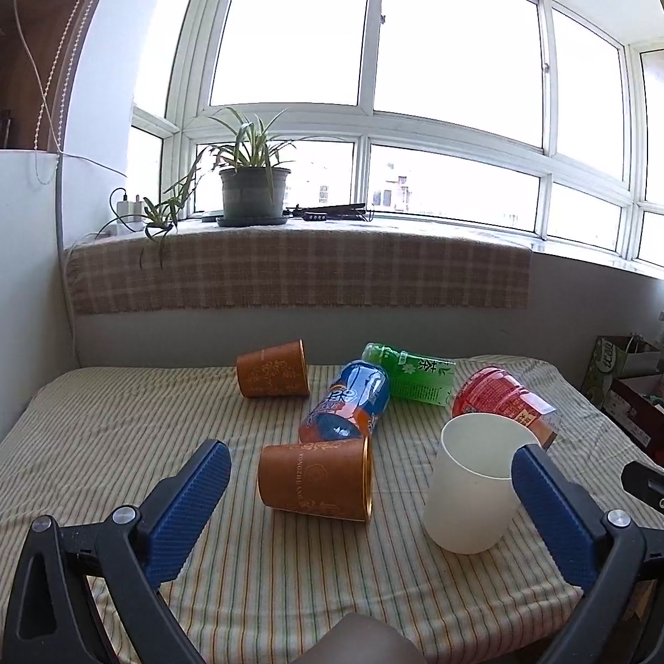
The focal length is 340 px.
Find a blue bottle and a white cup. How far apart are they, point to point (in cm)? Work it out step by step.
Blue bottle: pixel (347, 404), depth ≈ 30.2 cm
White cup: pixel (469, 485), depth ≈ 19.2 cm
Offset across the image ≈ 8.9 cm
Depth offset = 30.2 - 19.2 = 11.0 cm
Distance = √(offset across the image² + depth offset²) = √(8.9² + 11.0²) = 14.1 cm
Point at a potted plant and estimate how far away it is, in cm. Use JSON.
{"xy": [251, 182], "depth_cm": 55.1}
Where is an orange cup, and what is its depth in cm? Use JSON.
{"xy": [317, 479], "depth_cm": 22.8}
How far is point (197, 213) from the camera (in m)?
1.114
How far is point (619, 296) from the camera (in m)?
0.707
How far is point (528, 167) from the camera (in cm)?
124.9
